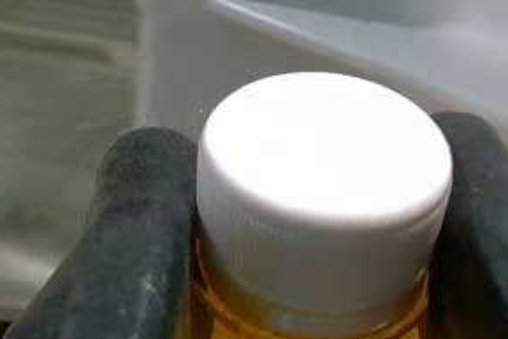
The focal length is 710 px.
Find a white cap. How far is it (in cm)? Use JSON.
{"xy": [322, 176], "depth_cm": 7.2}
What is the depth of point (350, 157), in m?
0.075
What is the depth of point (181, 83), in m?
0.388
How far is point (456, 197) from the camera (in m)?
0.077
